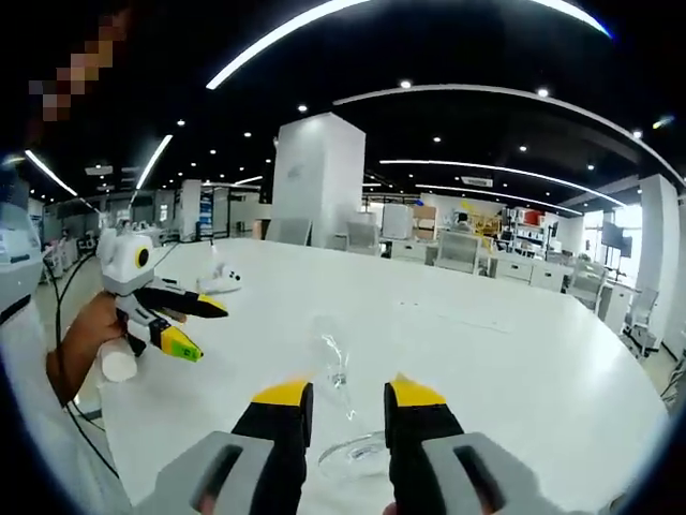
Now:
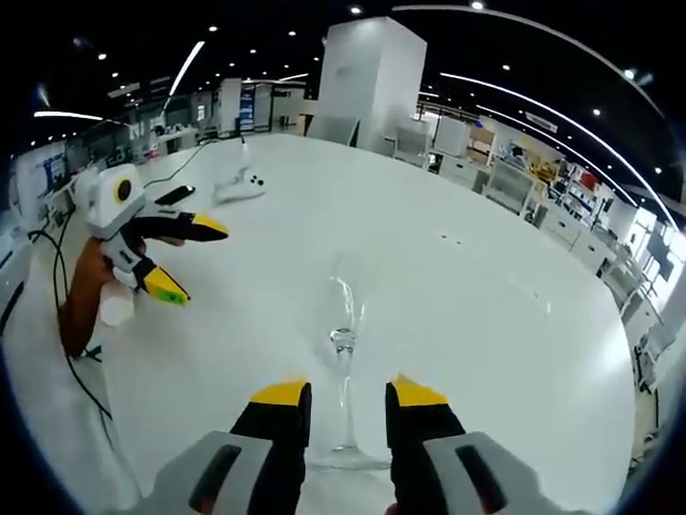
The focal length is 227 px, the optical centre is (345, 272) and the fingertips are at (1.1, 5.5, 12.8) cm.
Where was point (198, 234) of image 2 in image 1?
[202, 310]
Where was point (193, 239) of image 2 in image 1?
[196, 315]
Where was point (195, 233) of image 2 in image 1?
[199, 309]
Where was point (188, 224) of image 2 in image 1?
[193, 301]
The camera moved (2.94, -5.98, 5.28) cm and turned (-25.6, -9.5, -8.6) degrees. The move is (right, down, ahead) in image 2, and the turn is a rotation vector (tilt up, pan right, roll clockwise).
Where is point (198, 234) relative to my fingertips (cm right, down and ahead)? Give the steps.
In image 1: (202, 310)
Lens distortion: large, but it has little effect on this depth
Corrected for the turn = (202, 310) rotated by (25.6, 9.5, 8.6) degrees = (249, 189)
Parallax in x = 249 − 198 = 51 px
Pixels from centre = 249 − 345 = -96 px
Depth = (focal length × move right − pixels from centre × move ahead) ÷ parallax = (227 × 2.94 − (-96) × 5.28) ÷ 51 = (667.38 − (-506.88)) ÷ 51 = 1174.26 ÷ 51 = 23.0 cm
Right of the camera ≈ -17.8 cm
Down from the camera ≈ -4.6 cm
From the fingertips = (right, down, depth) − fingertips = (-17.8, -4.6, 23.0) − (1.1, 5.5, 12.8) = (-18.9, -10.1, 10.2) cm
Would closing now pinch that exact spot? no
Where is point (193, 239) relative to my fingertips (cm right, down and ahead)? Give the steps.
In image 1: (196, 315)
Lens distortion: too large to triangulate
Estimated depth ≈ 22.7 cm
Right of the camera ≈ -18.3 cm
Down from the camera ≈ -4.0 cm
From the fingertips = (right, down, depth) − fingertips = (-18.3, -4.0, 22.7) − (1.1, 5.5, 12.8) = (-19.4, -9.5, 9.9) cm
Would closing now pinch that exact spot? no
